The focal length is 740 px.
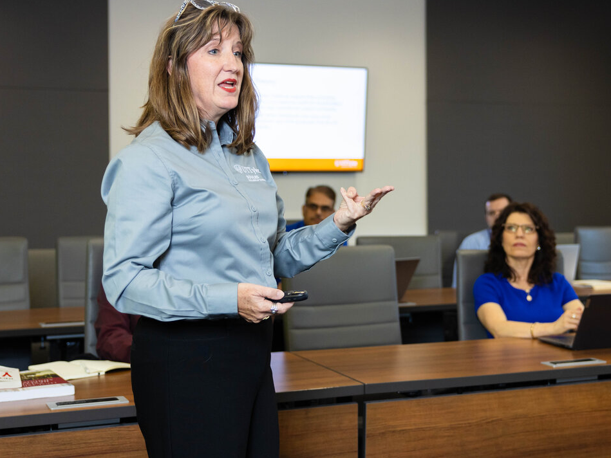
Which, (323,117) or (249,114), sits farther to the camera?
(323,117)

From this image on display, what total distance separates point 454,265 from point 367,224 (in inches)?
58.7

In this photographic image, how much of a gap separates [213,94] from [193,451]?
27.5 inches

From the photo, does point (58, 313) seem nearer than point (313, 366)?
No

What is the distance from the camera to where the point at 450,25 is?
685cm

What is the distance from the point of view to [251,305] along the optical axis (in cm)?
134

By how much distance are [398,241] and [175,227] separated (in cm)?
350

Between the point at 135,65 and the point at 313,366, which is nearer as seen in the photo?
the point at 313,366

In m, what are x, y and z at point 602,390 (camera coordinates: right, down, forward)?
(0.95, 0.52, 2.35)

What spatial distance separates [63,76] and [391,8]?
2894 mm

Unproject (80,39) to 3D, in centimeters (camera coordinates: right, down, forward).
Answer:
(-178, -150, 593)

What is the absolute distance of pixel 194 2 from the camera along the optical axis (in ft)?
4.97

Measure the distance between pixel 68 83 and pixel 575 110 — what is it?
475 centimetres

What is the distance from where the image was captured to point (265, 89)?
6.28 metres

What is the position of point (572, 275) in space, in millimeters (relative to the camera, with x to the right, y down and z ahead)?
(1461, 256, 4021)

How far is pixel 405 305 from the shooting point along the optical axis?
3.77 metres

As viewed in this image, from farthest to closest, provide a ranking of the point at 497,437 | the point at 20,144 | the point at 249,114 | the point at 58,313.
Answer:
the point at 20,144 > the point at 58,313 > the point at 497,437 > the point at 249,114

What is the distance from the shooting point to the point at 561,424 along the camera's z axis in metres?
2.30

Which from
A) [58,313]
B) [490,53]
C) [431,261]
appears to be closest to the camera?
[58,313]

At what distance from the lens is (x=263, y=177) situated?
5.30ft

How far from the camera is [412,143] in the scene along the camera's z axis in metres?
6.78

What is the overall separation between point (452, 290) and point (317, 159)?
2386 millimetres

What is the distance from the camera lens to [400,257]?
15.7ft
